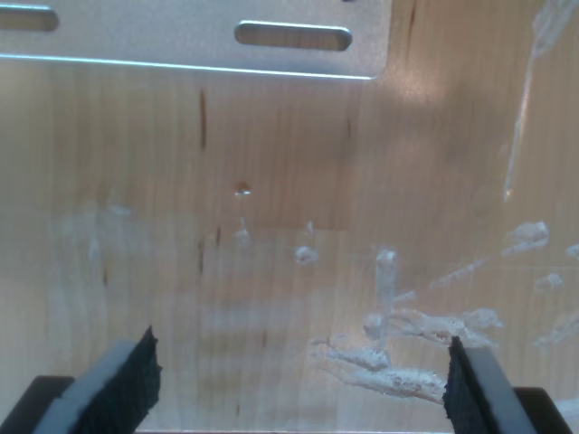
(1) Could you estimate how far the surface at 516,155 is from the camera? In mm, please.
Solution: 167 millimeters
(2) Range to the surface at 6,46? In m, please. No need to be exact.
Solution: 0.14 meters
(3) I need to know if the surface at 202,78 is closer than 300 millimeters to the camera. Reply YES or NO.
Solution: YES
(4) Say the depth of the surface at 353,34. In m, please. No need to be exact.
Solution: 0.15 meters
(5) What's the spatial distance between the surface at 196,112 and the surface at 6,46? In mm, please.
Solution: 51 millimeters
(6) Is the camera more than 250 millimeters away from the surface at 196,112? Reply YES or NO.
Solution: NO
